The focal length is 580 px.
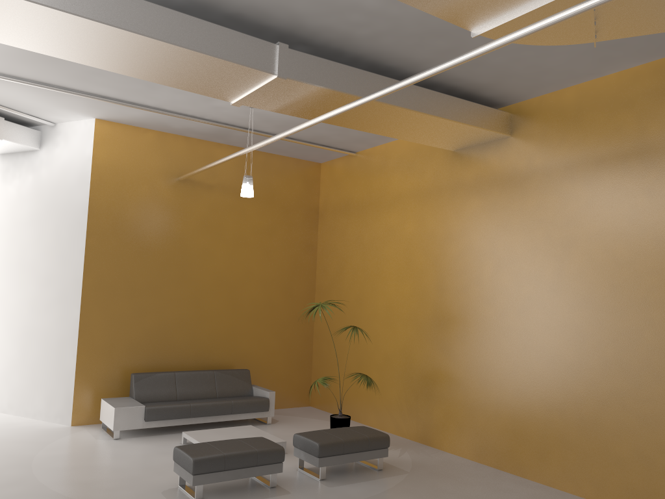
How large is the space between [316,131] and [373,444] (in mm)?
4642

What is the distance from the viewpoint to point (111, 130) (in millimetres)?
8717

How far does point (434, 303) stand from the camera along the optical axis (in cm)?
809

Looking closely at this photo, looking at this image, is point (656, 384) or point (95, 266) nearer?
point (656, 384)

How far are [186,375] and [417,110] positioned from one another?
5.30 m

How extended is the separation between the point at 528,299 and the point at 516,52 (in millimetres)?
2799

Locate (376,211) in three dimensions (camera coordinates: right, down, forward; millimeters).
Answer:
(721, -616, 9335)

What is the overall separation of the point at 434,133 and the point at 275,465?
429 centimetres

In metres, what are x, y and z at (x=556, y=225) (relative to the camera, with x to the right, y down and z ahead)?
(2.56, -0.28, 6.59)

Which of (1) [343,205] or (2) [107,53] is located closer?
(2) [107,53]

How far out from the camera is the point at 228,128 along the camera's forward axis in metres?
8.62

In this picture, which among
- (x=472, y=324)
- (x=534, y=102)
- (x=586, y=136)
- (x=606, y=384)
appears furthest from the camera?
(x=472, y=324)

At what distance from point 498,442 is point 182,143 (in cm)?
647

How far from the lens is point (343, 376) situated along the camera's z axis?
9726 mm

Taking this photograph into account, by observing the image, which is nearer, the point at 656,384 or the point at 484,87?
the point at 656,384

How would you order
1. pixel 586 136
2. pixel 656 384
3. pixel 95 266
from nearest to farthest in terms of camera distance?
pixel 656 384 → pixel 586 136 → pixel 95 266

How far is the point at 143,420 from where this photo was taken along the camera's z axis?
7.77 meters

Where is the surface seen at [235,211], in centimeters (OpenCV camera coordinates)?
(-166, -65, 982)

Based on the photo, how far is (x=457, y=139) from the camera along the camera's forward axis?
7415mm

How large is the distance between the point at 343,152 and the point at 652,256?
17.6ft

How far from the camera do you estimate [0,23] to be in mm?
4574

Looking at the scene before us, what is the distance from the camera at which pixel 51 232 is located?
28.8 feet

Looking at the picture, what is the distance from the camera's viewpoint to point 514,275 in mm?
7012
